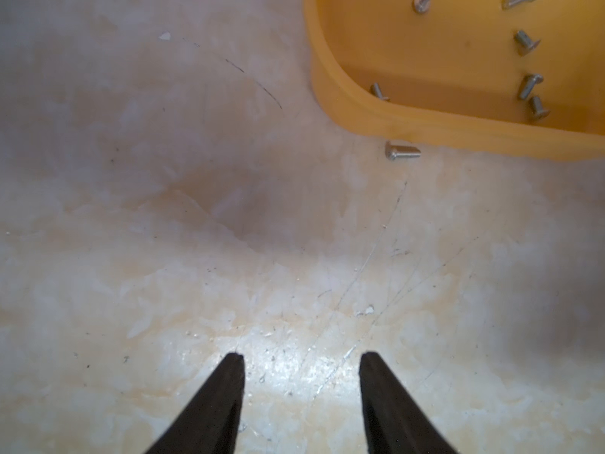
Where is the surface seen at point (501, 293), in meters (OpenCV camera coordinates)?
(0.151, 0.048, 0.197)

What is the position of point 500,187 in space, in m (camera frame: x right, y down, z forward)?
(0.149, -0.028, 0.194)

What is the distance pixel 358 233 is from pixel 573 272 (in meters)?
0.176

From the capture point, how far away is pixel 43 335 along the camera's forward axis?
0.162 metres

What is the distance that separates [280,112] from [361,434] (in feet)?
0.732

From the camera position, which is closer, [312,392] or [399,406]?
[399,406]

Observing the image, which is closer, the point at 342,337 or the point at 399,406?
the point at 399,406

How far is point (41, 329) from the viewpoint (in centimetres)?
16.2

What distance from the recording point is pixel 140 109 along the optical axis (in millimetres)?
164

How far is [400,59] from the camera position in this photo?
7.01 inches

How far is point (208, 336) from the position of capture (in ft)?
0.570

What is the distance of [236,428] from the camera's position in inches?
3.52

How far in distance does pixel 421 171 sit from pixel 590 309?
0.173m

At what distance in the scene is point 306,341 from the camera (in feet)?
0.594

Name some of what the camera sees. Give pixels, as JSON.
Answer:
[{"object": "tub wall", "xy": [330, 87]}]

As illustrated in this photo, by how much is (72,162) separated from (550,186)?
0.341 metres

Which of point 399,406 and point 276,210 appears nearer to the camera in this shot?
point 399,406

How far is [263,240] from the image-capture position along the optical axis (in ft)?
0.576
